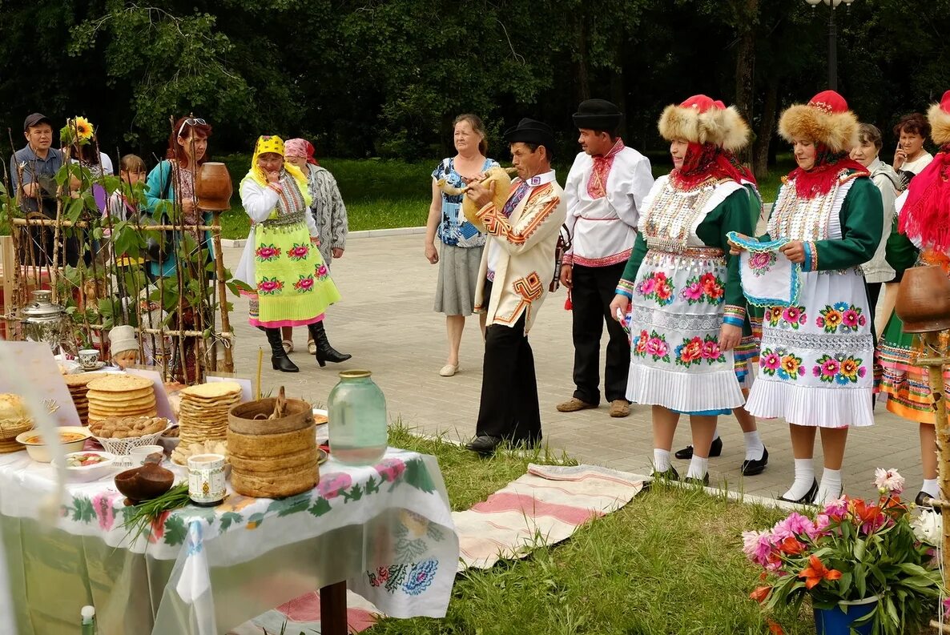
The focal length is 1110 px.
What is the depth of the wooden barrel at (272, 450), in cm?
306.8
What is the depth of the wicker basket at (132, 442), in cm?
346.1
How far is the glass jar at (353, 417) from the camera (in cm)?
339.6
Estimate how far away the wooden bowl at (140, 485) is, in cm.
303.7
